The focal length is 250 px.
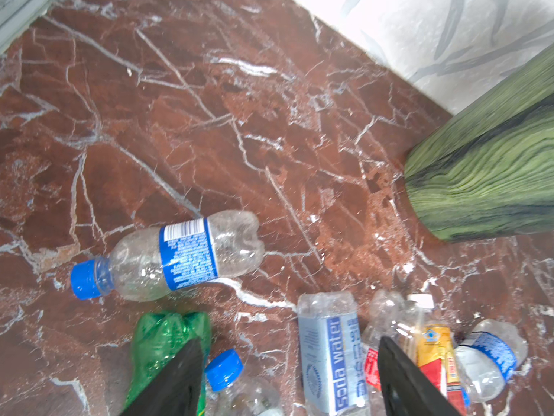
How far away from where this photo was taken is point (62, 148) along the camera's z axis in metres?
0.261

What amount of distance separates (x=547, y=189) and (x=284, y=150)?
312 millimetres

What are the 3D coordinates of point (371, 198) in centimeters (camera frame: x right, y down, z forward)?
(15.0, -1.4, 39.1)

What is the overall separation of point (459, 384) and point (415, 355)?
66mm

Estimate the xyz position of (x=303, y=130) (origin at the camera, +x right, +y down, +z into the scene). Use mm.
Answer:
(40, -110, 379)

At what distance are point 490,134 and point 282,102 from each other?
279mm

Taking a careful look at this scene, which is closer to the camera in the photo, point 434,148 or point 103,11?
point 103,11

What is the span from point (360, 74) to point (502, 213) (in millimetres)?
318

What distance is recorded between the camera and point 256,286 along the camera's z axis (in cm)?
29.0

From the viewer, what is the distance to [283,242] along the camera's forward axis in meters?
0.317

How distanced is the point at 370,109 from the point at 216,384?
44.7 cm

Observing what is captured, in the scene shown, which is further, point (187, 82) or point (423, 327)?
point (187, 82)

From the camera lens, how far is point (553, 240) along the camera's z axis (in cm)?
56.5

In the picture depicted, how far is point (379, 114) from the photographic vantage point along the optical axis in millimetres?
454

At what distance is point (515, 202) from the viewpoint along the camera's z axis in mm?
298

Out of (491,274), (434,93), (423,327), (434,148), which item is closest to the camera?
(423,327)

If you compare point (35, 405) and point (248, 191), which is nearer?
point (35, 405)

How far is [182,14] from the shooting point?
35.9cm

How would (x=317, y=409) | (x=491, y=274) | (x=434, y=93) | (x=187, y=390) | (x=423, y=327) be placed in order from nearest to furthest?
(x=187, y=390) → (x=317, y=409) → (x=423, y=327) → (x=491, y=274) → (x=434, y=93)

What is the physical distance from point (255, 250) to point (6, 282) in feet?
0.681

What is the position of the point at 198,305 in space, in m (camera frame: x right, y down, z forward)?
(-0.081, 0.095, 0.265)

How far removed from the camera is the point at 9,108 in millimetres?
255

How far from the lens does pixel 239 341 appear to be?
0.268 metres
